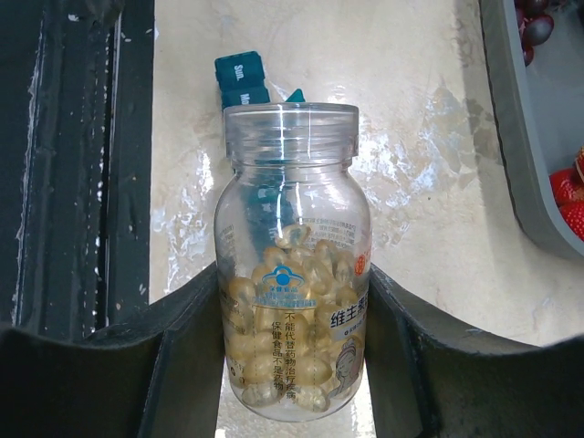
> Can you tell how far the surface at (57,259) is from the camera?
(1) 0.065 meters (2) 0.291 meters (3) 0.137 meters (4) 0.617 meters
2
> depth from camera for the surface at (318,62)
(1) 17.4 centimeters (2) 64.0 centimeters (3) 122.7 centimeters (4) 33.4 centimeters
4
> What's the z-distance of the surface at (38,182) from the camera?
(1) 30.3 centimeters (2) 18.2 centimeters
1
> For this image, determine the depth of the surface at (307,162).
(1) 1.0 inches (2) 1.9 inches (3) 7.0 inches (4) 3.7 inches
4
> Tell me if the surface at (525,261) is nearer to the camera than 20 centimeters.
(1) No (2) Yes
1
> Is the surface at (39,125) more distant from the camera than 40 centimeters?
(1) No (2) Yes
1
